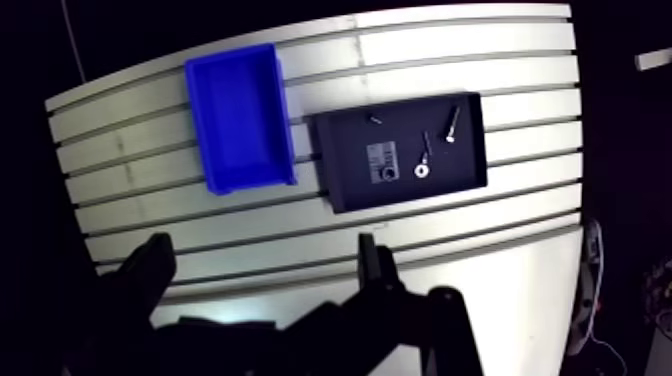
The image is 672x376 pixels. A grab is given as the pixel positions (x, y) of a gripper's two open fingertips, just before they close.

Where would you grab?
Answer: [[185, 127], [226, 114]]

